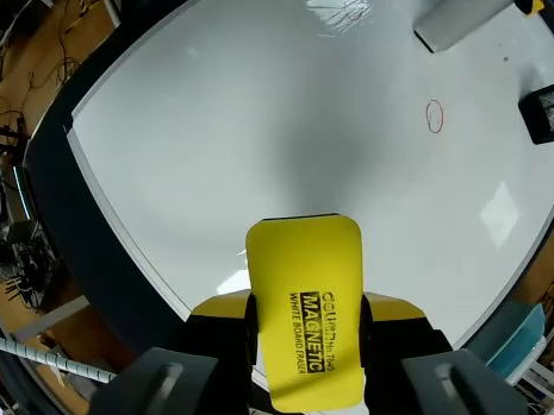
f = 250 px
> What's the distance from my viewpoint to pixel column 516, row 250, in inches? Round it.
9 in
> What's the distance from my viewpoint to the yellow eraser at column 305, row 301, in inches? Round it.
4 in
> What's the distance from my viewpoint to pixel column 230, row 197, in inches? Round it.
9 in
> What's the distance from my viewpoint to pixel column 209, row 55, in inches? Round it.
9 in
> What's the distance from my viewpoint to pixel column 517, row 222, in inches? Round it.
9 in
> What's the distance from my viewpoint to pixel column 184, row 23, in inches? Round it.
9 in
